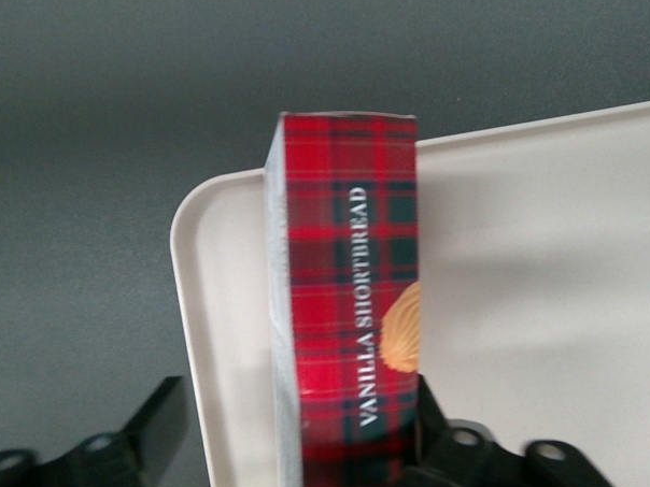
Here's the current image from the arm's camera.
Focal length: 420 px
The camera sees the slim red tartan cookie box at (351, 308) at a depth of 12.1 cm.
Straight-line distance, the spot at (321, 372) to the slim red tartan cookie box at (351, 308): 2.1 cm.
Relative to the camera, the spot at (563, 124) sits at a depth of 22.1 cm.
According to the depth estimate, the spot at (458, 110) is 22.6 cm from the camera.
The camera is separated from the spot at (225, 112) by 22.8 cm.
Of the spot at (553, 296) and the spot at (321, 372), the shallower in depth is the spot at (321, 372).
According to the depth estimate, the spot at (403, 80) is 22.6 cm from the camera.
